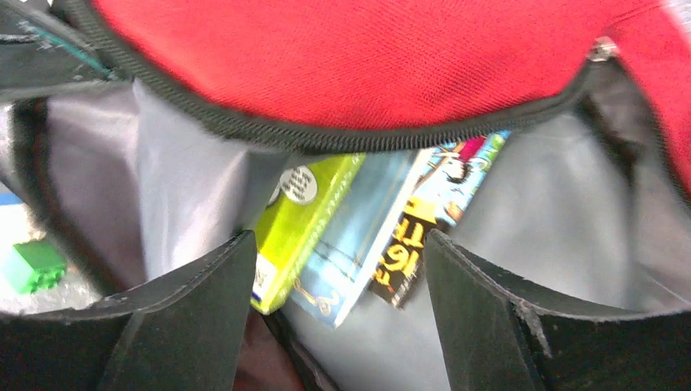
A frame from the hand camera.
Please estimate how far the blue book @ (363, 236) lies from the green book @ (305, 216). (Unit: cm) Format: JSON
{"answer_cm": 3.7}
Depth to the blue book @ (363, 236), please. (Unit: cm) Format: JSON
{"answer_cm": 21.4}
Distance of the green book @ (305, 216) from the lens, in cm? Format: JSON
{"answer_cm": 21.3}
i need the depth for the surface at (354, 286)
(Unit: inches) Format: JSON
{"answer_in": 8.7}
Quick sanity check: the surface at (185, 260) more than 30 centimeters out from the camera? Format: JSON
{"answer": false}
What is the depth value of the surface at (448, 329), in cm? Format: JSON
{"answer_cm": 11.5}
